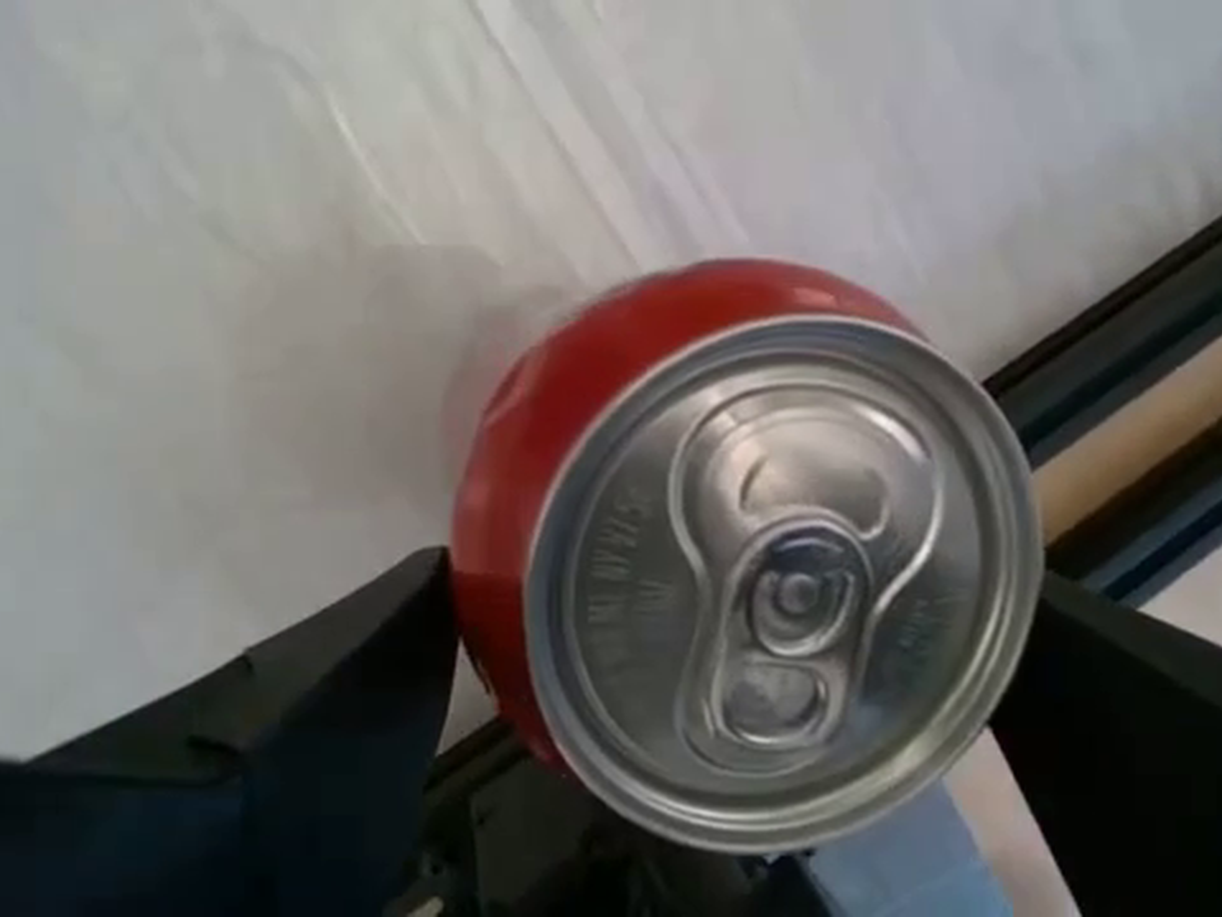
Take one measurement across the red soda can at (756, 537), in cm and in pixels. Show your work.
Physical span ≈ 5.2 cm
Edges: (551, 760), (931, 348)
Span in the image = sqrt((931 - 551)^2 + (760 - 348)^2) = 560 px
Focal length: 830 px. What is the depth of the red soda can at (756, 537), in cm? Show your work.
Distance = focal length * physical span / span in the image = 830 * 5.2 / 560 = 7.7 cm
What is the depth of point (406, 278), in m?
0.181
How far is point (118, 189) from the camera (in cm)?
16.5
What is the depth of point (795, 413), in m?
0.077
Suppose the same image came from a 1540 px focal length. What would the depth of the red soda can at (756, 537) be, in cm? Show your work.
Distance = focal length * physical span / span in the image = 1540 * 5.2 / 560 = 14.3 cm
